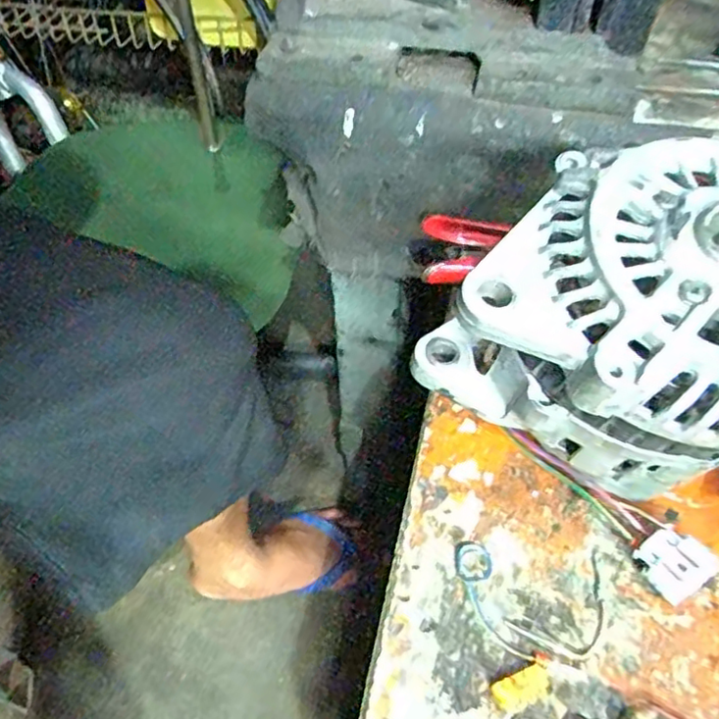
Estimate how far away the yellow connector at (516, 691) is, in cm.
26.3
